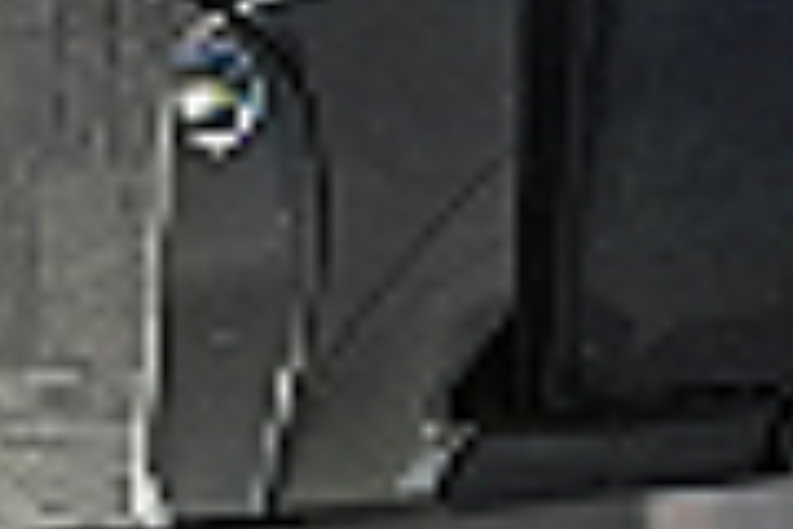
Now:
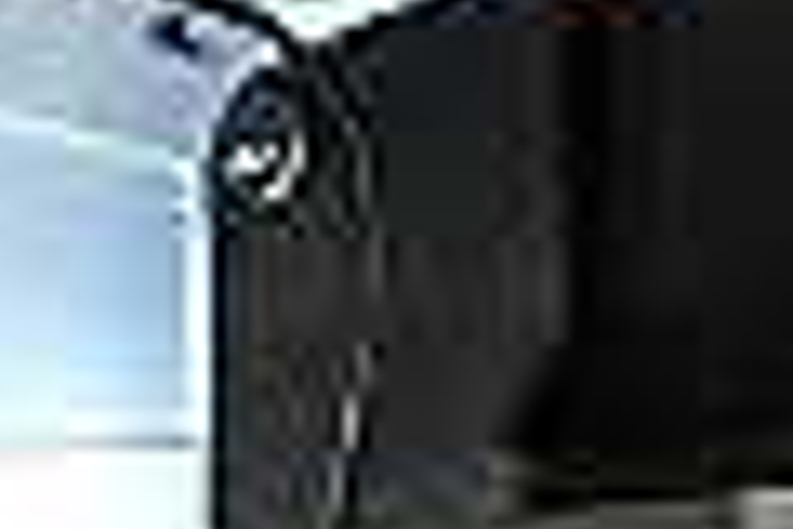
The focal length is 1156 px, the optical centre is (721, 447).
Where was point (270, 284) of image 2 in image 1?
[219, 232]
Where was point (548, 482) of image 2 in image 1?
[473, 458]
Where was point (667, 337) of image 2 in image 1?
[613, 314]
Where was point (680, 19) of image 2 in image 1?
out of view
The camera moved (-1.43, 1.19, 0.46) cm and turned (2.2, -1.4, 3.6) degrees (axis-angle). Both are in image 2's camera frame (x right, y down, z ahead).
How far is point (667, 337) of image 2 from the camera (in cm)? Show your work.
Same point in image 1: (613, 314)
Lens distortion: small
With the camera's turn undone = (613, 314) rotated by (-2.2, 1.4, -3.6) degrees = (635, 365)
Parallax in x = 635 - 667 = -32 px
Pixels from centre = 635 - 721 = -86 px
Depth = (focal length * move right - pixels from centre * move ahead) / parallax = (1156 * (-1.43) - (-86) * 0.46) / (-32) = (-1653.08 - (-39.56)) / (-32) = -1613.52 / (-32) = 50.4 cm
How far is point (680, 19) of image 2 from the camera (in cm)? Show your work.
Same point in image 1: out of view, so can't triangulate
Estimated depth ≈ 54.7 cm
